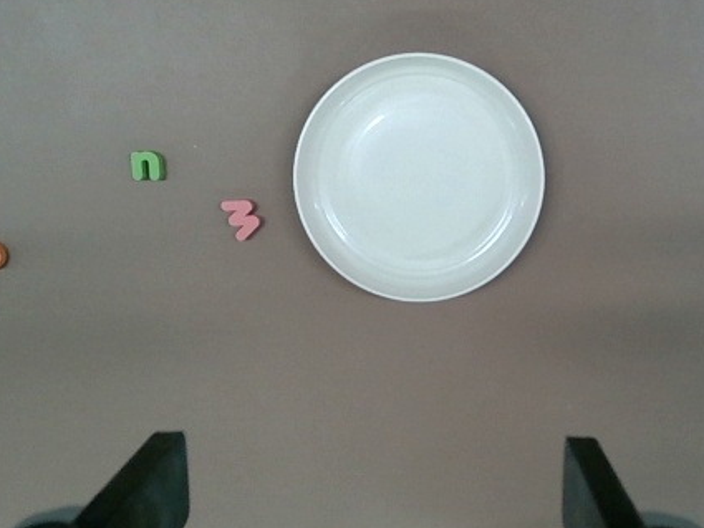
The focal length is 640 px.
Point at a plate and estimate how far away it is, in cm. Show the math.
Position in the image: (416, 161)
Edges: (294, 177), (544, 177)
Size in pixels = 544 - 294 = 250 px
Physical size ≈ 19.9 cm
Distance from the camera = focal length * physical size / size in pixels = 640 * 19.9 / 250 = 50.9 cm
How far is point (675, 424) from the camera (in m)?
0.563
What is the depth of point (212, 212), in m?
0.540
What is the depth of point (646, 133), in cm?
52.1
